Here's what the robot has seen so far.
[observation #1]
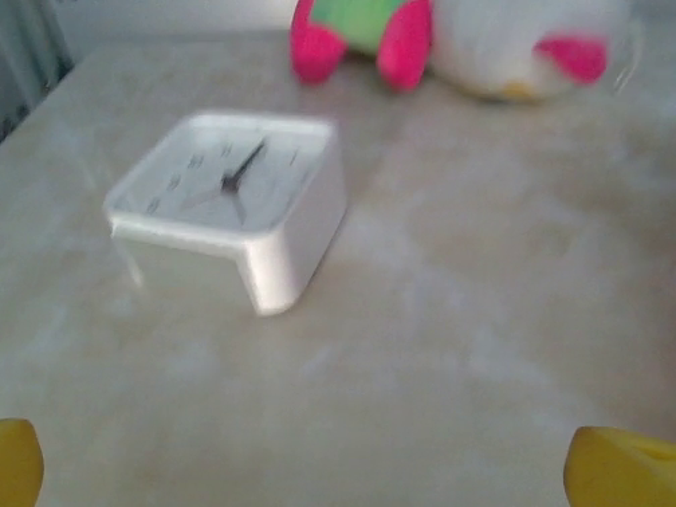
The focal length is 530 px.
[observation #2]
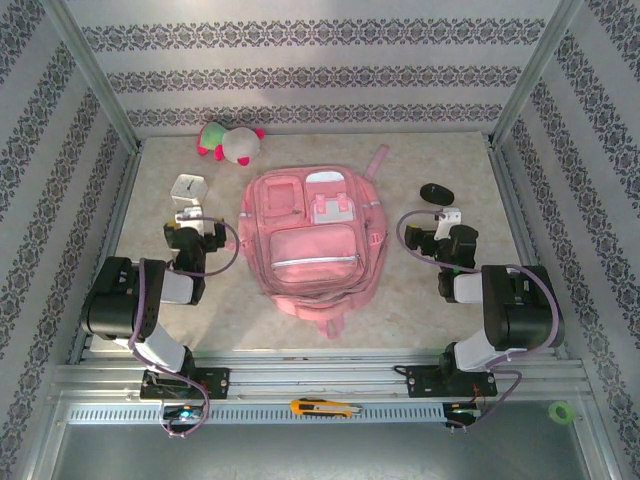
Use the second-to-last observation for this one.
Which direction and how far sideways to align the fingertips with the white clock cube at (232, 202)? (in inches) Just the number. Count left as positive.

1.1

